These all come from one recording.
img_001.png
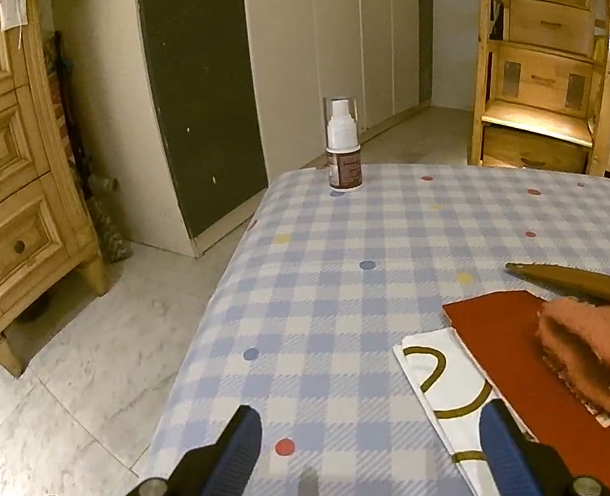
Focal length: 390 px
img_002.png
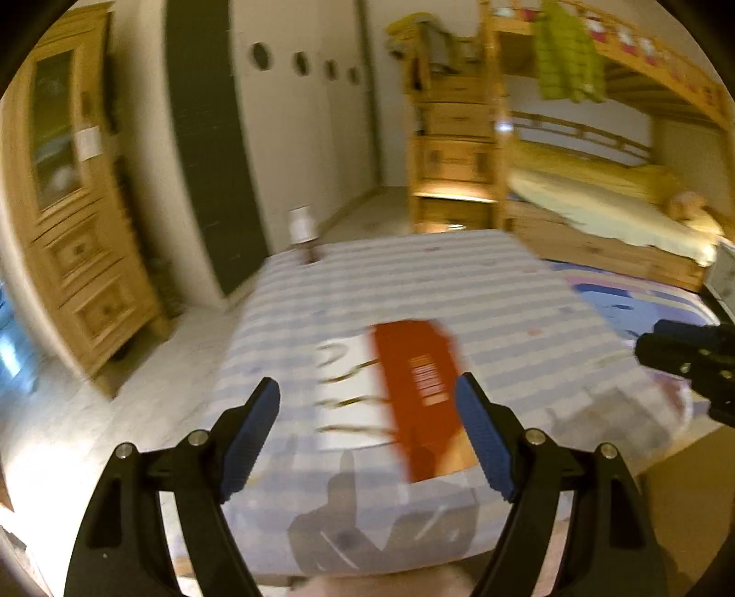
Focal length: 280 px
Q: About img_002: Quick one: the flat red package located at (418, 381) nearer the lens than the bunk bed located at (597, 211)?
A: yes
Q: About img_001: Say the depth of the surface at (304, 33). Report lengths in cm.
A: 128.7cm
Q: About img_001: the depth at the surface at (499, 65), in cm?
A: 133.9cm
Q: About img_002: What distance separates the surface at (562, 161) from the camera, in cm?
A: 158.0cm
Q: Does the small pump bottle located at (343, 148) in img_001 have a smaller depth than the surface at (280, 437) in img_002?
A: no
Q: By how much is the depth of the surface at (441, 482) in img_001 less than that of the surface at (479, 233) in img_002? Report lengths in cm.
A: 34.2cm
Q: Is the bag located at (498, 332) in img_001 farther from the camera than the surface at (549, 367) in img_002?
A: no
